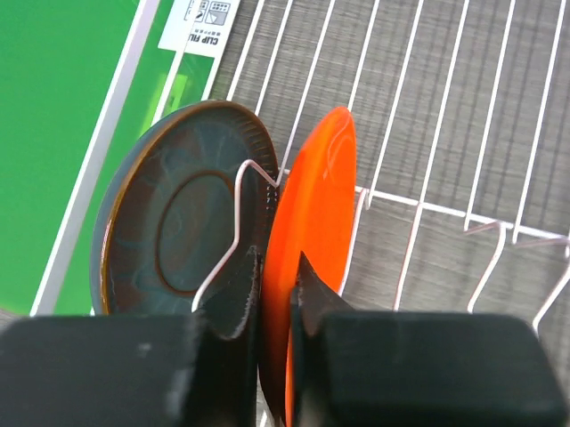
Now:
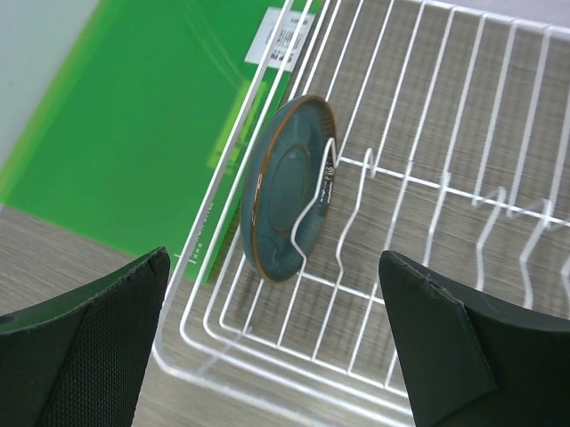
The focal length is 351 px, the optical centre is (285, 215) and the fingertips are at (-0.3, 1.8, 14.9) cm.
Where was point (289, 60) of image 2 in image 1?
[214, 41]
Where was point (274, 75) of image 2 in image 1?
[194, 64]
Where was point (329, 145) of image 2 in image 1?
[243, 169]
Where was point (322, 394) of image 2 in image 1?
out of view
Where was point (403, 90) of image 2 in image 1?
[371, 71]
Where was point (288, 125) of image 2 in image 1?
[174, 147]
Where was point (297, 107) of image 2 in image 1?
[176, 124]
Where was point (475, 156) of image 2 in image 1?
[469, 155]
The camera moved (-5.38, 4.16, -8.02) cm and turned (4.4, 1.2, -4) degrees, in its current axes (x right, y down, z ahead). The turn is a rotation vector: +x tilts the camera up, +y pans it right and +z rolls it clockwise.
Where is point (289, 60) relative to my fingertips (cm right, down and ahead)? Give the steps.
Same point in image 1: (214, 41)
Lens distortion: small
Corrected for the turn = (214, 41) rotated by (-4.4, -1.2, 4) degrees = (220, 68)
Disparity in x = 220 - 289 = -69 px
Pixels from centre = 220 - 285 = -65 px
Depth = (focal length * move right - pixels from centre * move ahead) / disparity = (351 * (-5.38) - (-65) * (-8.02)) / (-69) = (-1888.38 - 521.3) / (-69) = -2409.68 / (-69) = 34.9 cm
Right of the camera: about 0.3 cm
Down from the camera: about -15.6 cm
Offset = (right, down, depth) - fingertips = (0.3, -15.6, 34.9) - (-0.3, 1.8, 14.9) = (0.6, -17.4, 20.0) cm
Between the fingers? no
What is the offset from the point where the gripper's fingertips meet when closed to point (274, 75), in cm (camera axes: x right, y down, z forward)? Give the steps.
Same point in image 1: (194, 64)
Lens distortion: small
Corrected for the turn = (194, 64) rotated by (-4.4, -1.2, 4) degrees = (199, 88)
Disparity in x = 199 - 274 = -75 px
Pixels from centre = 199 - 285 = -86 px
Depth = (focal length * move right - pixels from centre * move ahead) / disparity = (351 * (-5.38) - (-86) * (-8.02)) / (-75) = (-1888.38 - 689.72) / (-75) = -2578.1 / (-75) = 34.4 cm
Right of the camera: about -1.1 cm
Down from the camera: about -13.9 cm
Offset = (right, down, depth) - fingertips = (-1.1, -13.9, 34.4) - (-0.3, 1.8, 14.9) = (-0.8, -15.7, 19.5) cm
Between the fingers? no
